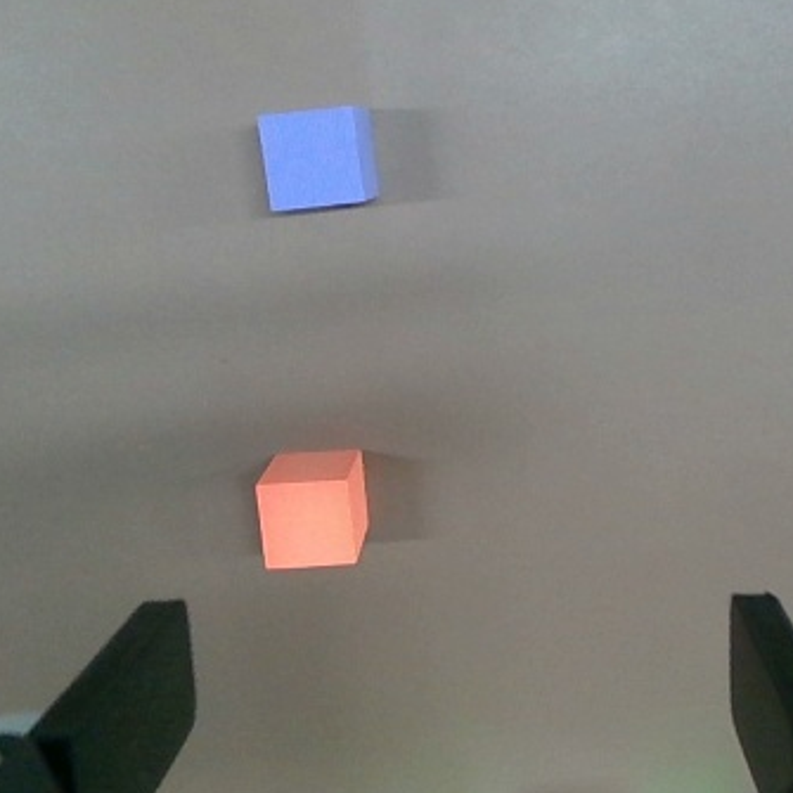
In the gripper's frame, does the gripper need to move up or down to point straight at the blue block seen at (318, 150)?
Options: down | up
up
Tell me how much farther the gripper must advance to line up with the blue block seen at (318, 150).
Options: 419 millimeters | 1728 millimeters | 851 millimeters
419 millimeters
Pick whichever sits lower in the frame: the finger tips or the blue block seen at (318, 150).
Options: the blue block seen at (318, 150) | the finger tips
the finger tips
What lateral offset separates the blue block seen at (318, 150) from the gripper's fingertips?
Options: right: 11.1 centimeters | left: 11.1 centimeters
left: 11.1 centimeters
